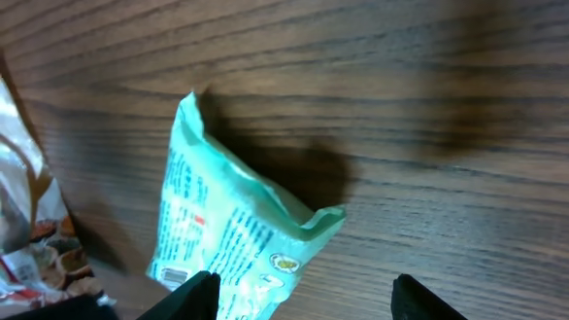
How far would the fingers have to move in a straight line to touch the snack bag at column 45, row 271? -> ~20.2 centimeters
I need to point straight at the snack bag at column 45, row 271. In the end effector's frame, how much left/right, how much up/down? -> left 17.0 centimeters, then down 7.0 centimeters
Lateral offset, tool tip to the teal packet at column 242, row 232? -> left 2.5 centimeters
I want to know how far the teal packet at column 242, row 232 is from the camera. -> ~12.3 centimeters
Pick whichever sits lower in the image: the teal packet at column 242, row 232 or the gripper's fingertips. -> the gripper's fingertips
